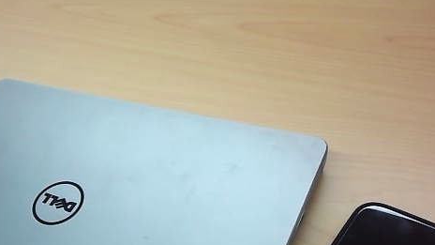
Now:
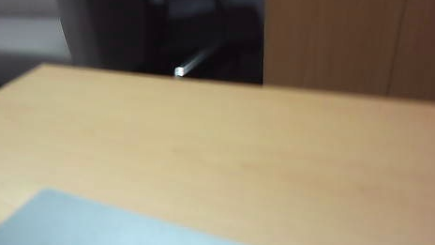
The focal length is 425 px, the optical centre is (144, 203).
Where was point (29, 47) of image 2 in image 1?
out of view
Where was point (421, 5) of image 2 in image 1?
out of view
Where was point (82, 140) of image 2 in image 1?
[48, 18]
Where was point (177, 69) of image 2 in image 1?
out of view
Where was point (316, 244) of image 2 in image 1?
[331, 114]
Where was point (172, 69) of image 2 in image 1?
out of view
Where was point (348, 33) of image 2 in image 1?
out of view
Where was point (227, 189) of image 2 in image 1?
[221, 58]
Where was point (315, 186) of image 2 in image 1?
[330, 42]
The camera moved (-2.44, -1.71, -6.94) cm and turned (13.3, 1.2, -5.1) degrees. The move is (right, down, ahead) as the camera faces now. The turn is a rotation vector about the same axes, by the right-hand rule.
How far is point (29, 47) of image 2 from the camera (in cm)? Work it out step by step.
In image 1: out of view, so can't triangulate
Depth ≈ 231.5 cm
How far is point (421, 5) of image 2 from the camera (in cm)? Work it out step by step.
In image 1: out of view, so can't triangulate
Depth ≈ 148.3 cm
